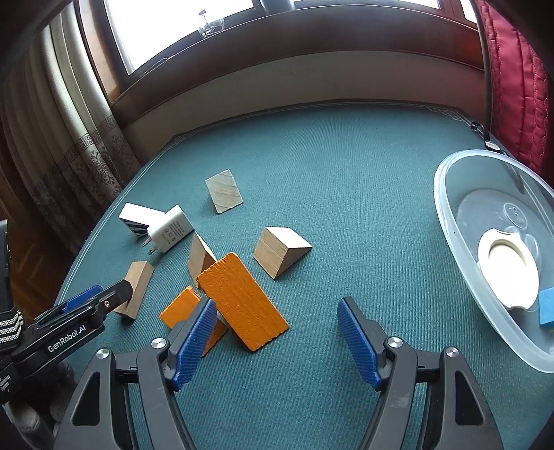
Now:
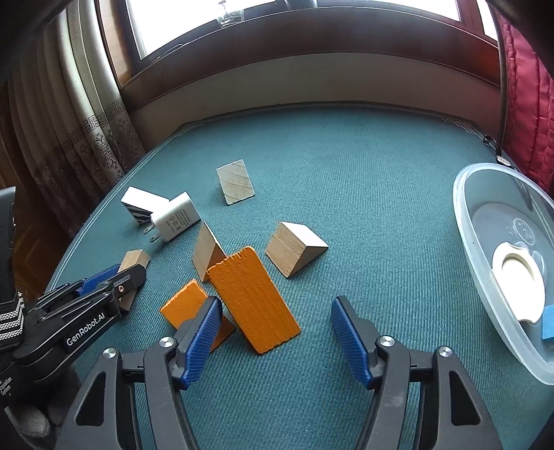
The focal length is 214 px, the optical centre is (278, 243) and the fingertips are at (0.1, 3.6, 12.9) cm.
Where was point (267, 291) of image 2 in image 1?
[253, 292]
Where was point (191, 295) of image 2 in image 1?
[186, 300]
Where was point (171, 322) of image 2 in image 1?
[169, 325]
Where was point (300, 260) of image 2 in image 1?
[284, 262]
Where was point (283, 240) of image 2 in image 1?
[268, 244]
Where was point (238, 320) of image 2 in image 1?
[229, 321]
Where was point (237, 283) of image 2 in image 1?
[224, 287]
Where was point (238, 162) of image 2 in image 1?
[225, 172]
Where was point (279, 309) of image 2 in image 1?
[267, 308]
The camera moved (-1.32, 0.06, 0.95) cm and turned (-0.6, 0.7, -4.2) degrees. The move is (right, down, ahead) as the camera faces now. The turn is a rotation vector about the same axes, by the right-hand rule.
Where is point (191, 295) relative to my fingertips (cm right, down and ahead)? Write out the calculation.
In image 1: (186, 300)
Lens distortion: too large to triangulate
Depth by eye ~ 12.2 cm
Right of the camera ~ -5.4 cm
Down from the camera ~ 3.2 cm
Offset = (right, down, depth) - fingertips = (-5.4, 3.2, 12.2) - (0.1, 3.6, 12.9) = (-5.5, -0.4, -0.7) cm
If I closed now, would that point be between the fingertips? no
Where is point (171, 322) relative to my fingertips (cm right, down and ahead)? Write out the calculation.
In image 1: (169, 325)
Lens distortion: too large to triangulate
Depth by eye ~ 11.4 cm
Right of the camera ~ -6.6 cm
Down from the camera ~ 4.8 cm
Offset = (right, down, depth) - fingertips = (-6.6, 4.8, 11.4) - (0.1, 3.6, 12.9) = (-6.7, 1.2, -1.5) cm
If I closed now, would that point be between the fingertips? no
